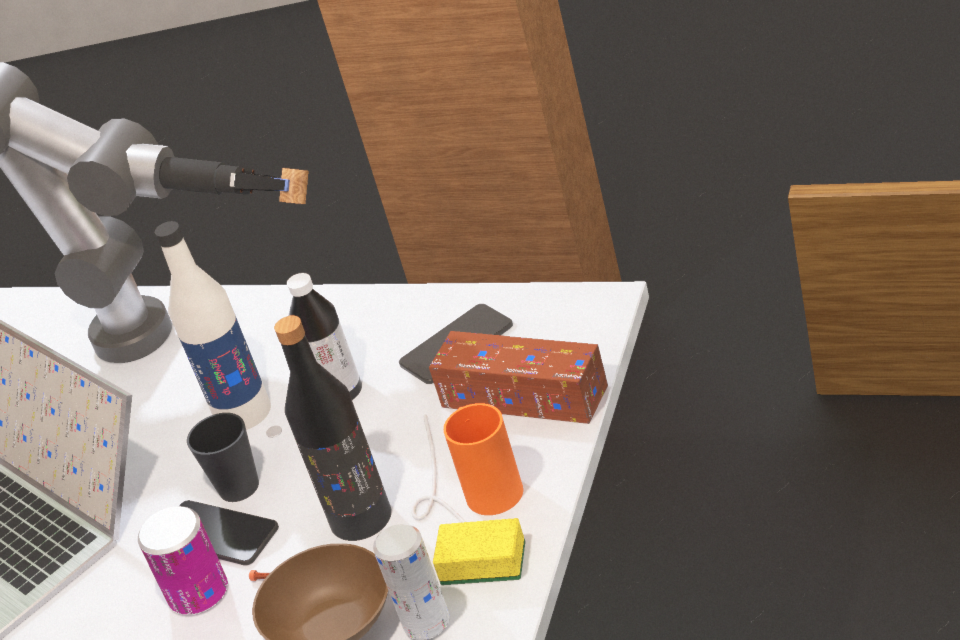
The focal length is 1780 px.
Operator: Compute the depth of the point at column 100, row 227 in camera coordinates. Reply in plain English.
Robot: The distance between the lens and the point at column 100, row 227 is 2.38 meters.
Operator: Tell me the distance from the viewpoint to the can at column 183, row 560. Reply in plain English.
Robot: The image puts the can at column 183, row 560 at a depth of 1.99 meters.
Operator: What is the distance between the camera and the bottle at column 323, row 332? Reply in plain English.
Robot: The distance between the lens and the bottle at column 323, row 332 is 2.21 meters.
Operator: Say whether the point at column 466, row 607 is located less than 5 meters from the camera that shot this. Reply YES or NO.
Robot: YES.
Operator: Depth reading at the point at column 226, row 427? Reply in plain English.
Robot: Along the camera's viewing axis, the point at column 226, row 427 is 2.18 meters out.
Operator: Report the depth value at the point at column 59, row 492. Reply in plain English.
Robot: The z-distance from the camera to the point at column 59, row 492 is 2.23 meters.
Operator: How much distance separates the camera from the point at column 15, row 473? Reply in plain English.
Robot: The distance between the lens and the point at column 15, row 473 is 2.30 meters.
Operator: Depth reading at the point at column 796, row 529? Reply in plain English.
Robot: Along the camera's viewing axis, the point at column 796, row 529 is 3.15 meters out.
